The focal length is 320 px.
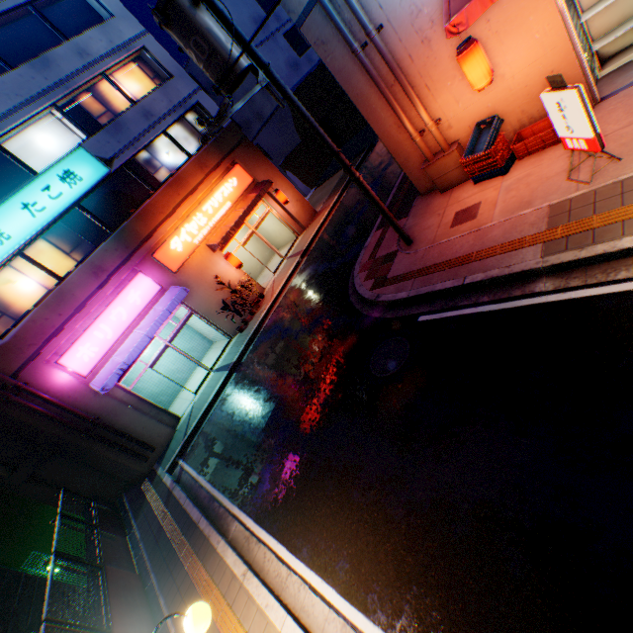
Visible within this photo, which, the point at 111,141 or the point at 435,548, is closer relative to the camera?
the point at 435,548

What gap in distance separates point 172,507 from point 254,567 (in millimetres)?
4704

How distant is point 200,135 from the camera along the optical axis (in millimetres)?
16578

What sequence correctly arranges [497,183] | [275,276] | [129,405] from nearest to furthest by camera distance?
[497,183] → [129,405] → [275,276]

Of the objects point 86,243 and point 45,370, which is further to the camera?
point 86,243

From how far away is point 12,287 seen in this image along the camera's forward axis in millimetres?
11453

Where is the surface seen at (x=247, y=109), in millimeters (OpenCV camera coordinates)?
(-4792, -14444, 22062)

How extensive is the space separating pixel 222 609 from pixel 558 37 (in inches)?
498

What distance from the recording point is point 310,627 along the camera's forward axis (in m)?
4.58

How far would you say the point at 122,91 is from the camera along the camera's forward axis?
1412 cm

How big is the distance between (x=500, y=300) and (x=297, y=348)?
6.37 meters

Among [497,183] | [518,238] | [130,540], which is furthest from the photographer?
[130,540]

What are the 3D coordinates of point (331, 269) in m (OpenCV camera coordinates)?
(0.62, -1.89, 12.73)

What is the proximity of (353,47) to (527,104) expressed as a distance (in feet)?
14.1

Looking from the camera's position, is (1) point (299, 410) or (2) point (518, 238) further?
(1) point (299, 410)

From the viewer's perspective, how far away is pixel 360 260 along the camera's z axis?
10750 millimetres

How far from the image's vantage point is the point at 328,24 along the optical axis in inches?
304

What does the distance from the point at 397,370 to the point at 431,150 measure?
6.59 metres

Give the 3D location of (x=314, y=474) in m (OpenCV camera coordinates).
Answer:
(-0.05, 3.21, 6.44)

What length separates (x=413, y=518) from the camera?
14.8 ft

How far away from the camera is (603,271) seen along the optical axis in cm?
474

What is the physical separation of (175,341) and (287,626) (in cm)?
1467

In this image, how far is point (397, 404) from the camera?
19.8 ft
